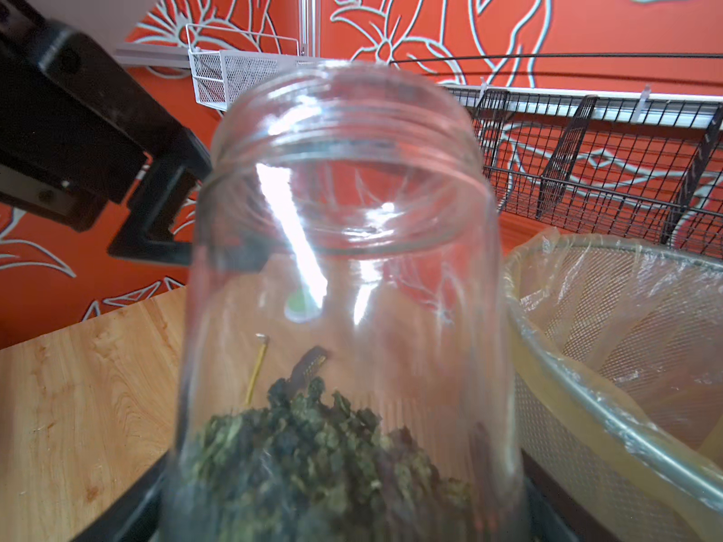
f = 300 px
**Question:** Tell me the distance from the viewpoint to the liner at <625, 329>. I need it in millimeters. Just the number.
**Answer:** 318

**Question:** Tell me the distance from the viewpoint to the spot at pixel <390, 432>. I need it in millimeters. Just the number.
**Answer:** 68

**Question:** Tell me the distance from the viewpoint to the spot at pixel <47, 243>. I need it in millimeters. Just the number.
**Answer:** 517

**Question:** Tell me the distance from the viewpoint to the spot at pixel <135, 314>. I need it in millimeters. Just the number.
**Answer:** 583

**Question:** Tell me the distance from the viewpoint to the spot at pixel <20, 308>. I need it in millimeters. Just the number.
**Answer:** 522

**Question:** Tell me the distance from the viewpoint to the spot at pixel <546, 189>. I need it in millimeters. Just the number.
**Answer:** 488

